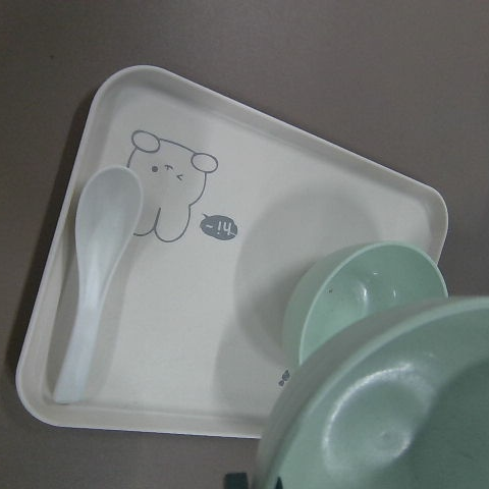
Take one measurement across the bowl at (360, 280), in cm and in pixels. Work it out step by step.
Physical size ≈ 11.1 cm
Edge pixels: (283, 325), (428, 256)
Size in the image = √((428 − 283)² + (325 − 256)²) = 161 px
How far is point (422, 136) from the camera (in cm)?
38.9
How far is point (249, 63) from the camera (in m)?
0.312
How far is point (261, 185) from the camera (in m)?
0.329
